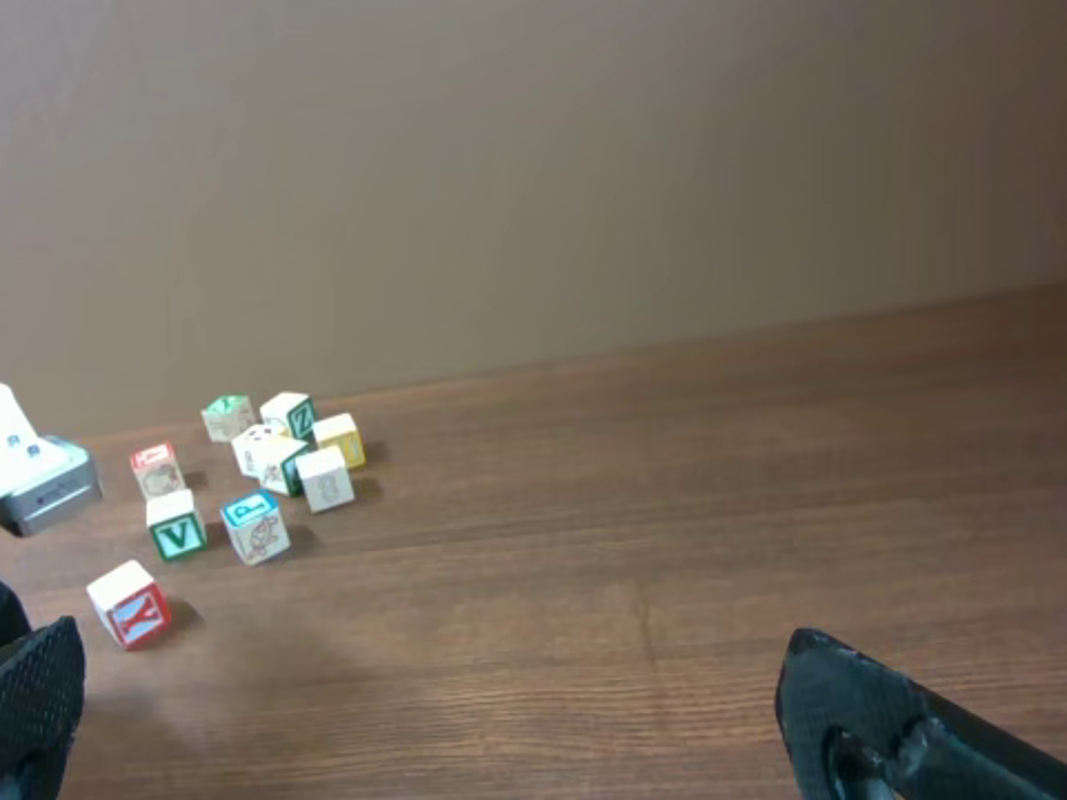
The distance separating the pale wooden cube at (252,521) and the green-lettered cube at (174,518) is roughly 5.9 cm.
Along the camera's viewing axis, the green-lettered cube at (174,518) is 45.4 cm out.
The width across the pale wooden cube at (252,521) works out to 3.1 cm.
The distance from the camera to the red-faced cube at (123,592) is 38.2 cm.
